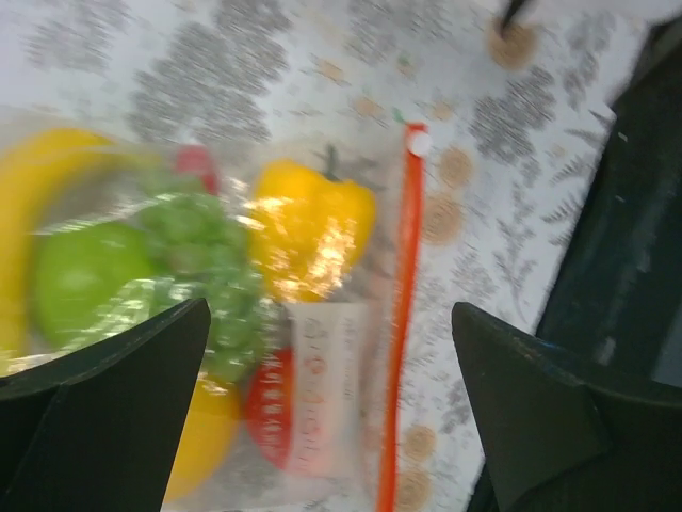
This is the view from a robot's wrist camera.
**Question:** To place the yellow banana at the orange zip strip, which direction across the image would it travel, left or right?
**Answer:** right

**Question:** Is the green fruit at (93, 285) more than 4 inches from the gripper's fingertips in a straight line? (Y/N)
**Answer:** Y

**Question:** If a person carried the orange zip strip to the green fruit at (93, 285), would they be moving it farther from the camera or closer to the camera?
**Answer:** closer

**Question:** Relative to where the yellow banana is in the frame, is the green fruit at (93, 285) up or down?
**Answer:** down

**Question:** Can you tell me whether moving the gripper 1.6 inches forward would bring its fingertips beyond the yellow banana? (Y/N)
**Answer:** N

